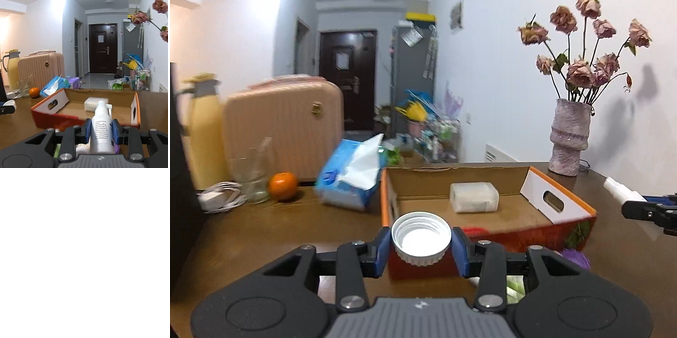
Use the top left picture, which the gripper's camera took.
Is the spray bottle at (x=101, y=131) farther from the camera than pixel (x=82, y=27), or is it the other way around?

pixel (x=82, y=27)

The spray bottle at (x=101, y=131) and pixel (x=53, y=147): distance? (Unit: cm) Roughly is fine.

5

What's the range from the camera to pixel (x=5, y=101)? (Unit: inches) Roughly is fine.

24

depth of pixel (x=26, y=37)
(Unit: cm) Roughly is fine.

308

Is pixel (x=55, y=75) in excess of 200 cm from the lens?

No

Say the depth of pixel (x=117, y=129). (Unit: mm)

100

